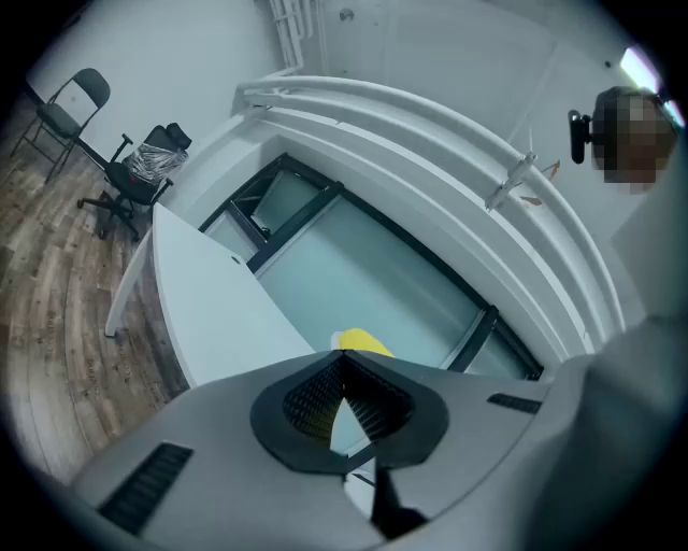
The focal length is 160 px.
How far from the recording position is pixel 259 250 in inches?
46.10

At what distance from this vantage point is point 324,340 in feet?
3.59

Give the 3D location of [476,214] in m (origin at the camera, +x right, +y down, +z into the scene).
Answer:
(0.808, -0.361, 0.795)

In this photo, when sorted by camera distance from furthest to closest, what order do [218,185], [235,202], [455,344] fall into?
[235,202] → [218,185] → [455,344]

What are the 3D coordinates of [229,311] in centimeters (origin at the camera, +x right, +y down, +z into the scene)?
(-34.3, 11.4, 42.2)

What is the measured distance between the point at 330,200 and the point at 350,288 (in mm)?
777

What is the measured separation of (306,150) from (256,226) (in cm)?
93.1

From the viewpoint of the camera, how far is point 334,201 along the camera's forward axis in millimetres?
1351

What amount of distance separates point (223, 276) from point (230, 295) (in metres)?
0.11

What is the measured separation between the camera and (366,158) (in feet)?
3.54

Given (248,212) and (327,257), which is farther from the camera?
(248,212)

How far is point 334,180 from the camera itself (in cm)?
132.8

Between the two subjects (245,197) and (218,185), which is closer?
(218,185)

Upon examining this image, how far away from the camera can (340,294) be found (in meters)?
1.16

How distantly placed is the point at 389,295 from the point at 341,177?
40.12 inches

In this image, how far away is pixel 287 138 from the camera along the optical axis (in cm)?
124.9

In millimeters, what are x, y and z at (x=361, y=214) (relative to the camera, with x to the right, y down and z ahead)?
(148, -494, 1306)

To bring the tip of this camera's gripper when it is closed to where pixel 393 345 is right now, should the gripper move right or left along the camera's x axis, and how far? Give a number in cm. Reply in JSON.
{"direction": "right", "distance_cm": 33.7}

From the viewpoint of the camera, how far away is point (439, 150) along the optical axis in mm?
671

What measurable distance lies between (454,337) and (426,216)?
34.48 inches

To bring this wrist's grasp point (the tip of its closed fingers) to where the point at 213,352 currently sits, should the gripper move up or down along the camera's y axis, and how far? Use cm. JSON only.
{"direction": "down", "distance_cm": 10.9}

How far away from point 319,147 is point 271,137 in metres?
0.65

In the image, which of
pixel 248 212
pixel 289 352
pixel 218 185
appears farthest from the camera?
pixel 248 212

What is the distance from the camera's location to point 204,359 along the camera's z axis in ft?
0.75

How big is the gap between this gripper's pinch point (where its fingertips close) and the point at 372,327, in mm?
1045

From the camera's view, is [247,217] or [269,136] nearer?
[269,136]

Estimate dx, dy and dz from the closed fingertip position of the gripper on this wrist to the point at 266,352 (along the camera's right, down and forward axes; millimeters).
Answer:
(-234, 175, 309)
